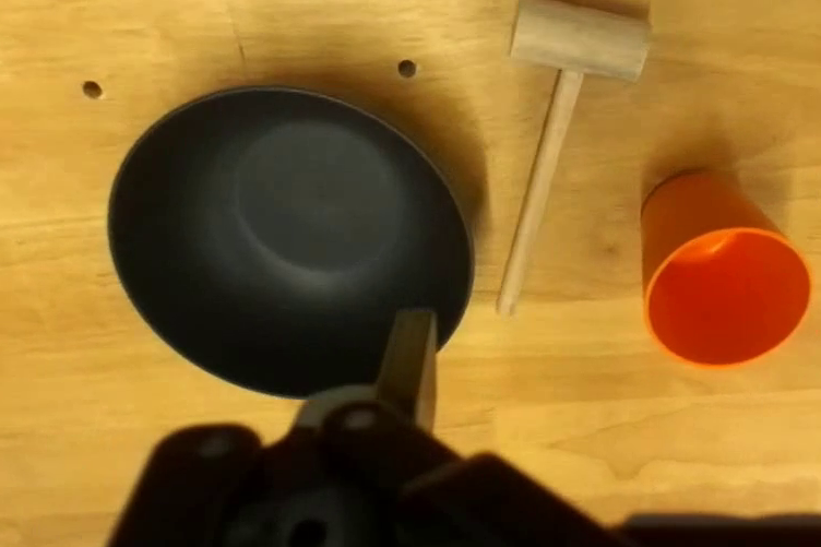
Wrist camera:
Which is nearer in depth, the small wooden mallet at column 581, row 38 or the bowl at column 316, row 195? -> The small wooden mallet
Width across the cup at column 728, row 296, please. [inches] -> About 4.0 inches
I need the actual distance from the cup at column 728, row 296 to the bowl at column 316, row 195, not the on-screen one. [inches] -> About 9.0 inches
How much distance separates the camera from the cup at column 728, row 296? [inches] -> About 16.8 inches
